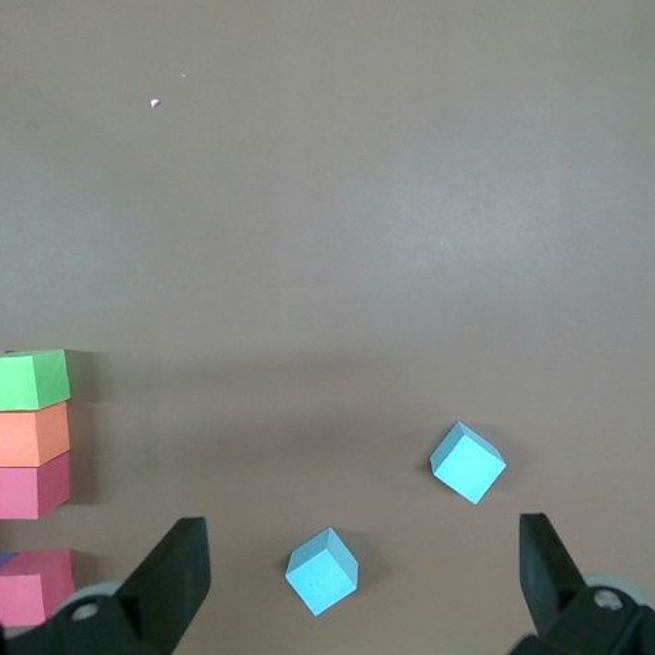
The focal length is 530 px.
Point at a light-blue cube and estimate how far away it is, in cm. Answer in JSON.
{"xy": [322, 566], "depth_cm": 60.1}
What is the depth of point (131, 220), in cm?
61.4
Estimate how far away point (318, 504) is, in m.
0.652
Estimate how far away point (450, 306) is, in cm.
63.2
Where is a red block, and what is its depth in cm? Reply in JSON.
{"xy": [29, 587], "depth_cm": 59.8}
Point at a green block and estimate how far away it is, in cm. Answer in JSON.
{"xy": [19, 381], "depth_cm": 56.7}
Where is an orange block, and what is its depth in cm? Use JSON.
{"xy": [19, 437], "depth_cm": 57.6}
